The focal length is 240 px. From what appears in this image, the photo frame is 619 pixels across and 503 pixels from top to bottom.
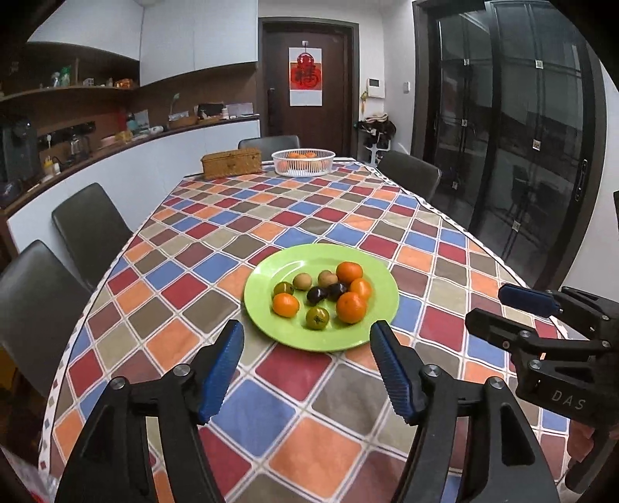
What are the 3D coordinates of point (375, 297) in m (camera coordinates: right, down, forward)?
(0.098, 0.049, 0.326)

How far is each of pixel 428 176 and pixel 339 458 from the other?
0.794m

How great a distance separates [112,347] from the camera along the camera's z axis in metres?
0.250

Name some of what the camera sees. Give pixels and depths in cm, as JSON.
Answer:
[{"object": "green plate", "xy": [267, 321], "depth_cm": 28.8}, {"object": "wicker box", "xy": [231, 163], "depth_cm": 88.9}, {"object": "white basket", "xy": [303, 163], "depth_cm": 84.9}]

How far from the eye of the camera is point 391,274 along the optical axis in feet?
1.271

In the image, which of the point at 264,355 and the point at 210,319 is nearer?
the point at 264,355

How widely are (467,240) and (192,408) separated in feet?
1.999

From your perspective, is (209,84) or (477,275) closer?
(477,275)

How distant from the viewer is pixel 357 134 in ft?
6.984

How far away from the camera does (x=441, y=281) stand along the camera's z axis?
0.368 metres

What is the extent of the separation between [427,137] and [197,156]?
1.937 metres

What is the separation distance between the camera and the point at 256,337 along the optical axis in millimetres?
287

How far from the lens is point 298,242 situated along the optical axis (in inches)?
18.57

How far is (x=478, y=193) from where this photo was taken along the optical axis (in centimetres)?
122.4

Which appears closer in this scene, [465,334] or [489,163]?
[465,334]

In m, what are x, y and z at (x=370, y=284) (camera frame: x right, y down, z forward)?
(0.097, 0.032, 0.352)

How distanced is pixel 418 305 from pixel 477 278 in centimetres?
16.8

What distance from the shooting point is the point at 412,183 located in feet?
2.457
